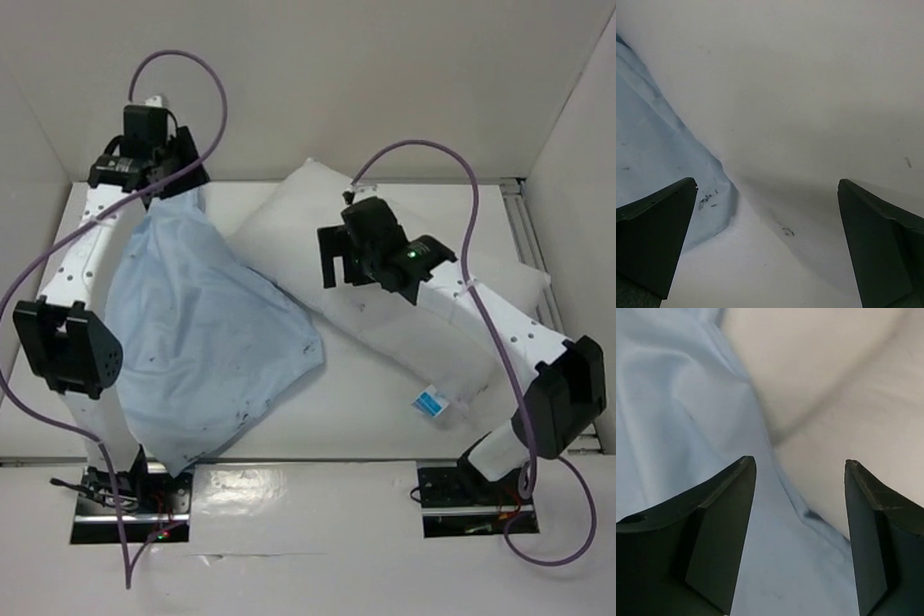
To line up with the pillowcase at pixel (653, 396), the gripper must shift left.
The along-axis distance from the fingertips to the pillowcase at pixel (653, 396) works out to 173 mm.
